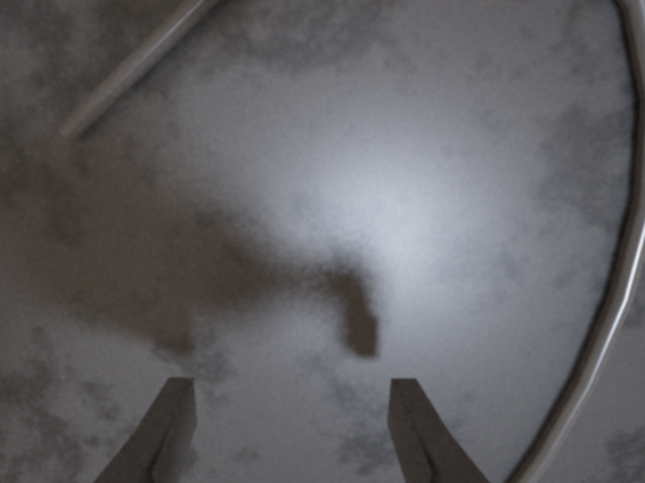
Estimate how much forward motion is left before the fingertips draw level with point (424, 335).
27 millimetres.
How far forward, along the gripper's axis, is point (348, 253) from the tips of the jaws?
28 millimetres.
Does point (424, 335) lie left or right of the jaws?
Right.
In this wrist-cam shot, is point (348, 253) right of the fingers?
Yep.
